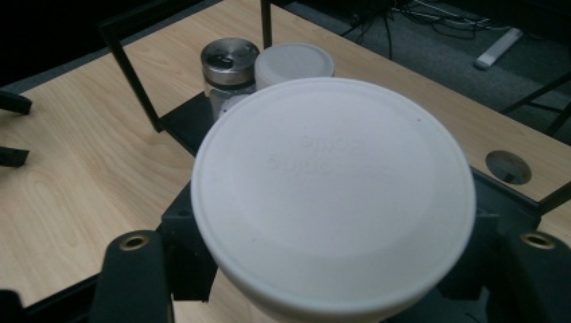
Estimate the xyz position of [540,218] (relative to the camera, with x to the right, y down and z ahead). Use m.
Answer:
(0.248, 0.055, 0.283)

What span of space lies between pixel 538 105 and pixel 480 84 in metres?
0.348

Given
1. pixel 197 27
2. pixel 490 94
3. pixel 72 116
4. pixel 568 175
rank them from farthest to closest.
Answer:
pixel 490 94, pixel 197 27, pixel 72 116, pixel 568 175

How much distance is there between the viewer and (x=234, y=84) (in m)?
0.257

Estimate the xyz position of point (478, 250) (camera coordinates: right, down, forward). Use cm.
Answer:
(4.7, 2.2, 7.1)

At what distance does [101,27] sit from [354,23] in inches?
63.18

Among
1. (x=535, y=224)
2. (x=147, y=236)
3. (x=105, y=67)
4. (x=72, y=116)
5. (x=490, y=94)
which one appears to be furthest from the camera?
(x=490, y=94)

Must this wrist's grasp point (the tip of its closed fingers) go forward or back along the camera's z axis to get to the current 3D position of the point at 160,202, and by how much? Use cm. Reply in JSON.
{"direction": "forward", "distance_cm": 19.0}

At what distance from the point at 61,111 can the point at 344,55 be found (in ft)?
1.327

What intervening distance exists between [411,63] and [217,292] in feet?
4.913

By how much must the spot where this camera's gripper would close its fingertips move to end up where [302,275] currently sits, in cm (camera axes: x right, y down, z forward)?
(-0.5, 1.6, -5.5)

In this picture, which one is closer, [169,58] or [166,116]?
[166,116]

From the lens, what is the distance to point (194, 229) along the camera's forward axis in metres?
0.072

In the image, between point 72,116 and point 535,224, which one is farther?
point 72,116

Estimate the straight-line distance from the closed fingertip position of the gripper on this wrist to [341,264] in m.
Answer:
0.056

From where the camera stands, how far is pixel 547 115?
121.0cm

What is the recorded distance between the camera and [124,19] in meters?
0.260

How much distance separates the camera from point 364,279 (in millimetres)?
56

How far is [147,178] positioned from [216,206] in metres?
0.287

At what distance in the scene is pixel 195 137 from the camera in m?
0.337

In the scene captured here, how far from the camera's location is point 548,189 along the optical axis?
0.317m

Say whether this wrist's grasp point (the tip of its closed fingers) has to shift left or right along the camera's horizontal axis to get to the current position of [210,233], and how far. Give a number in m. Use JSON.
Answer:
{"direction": "left", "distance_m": 0.025}

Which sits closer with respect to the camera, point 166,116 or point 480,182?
point 480,182

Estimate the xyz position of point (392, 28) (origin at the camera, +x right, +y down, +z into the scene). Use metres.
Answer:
(0.603, -0.747, 1.636)

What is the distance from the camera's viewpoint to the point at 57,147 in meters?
0.346

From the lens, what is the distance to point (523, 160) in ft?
1.114

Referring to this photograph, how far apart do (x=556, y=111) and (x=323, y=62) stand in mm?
1210
